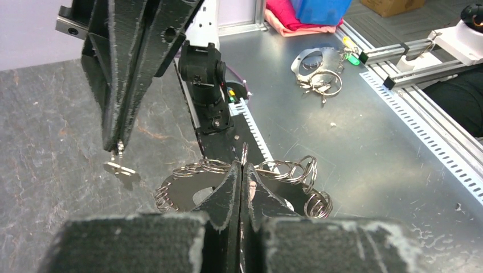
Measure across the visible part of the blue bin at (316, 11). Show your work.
Real size ≈ 15.0 cm
Edge pixels: (295, 12), (345, 12)
Size in the image = 345 - 295 = 50 px
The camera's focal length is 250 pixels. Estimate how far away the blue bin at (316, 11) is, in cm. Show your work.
Distance = focal length × real size / size in the image = 250 × 15.0 / 50 = 75.0 cm
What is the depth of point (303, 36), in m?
0.77
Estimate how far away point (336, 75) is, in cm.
64.9
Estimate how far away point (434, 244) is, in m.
0.41
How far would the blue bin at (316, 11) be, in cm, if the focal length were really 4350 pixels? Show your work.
Distance = focal length × real size / size in the image = 4350 × 15.0 / 50 = 1305.0 cm
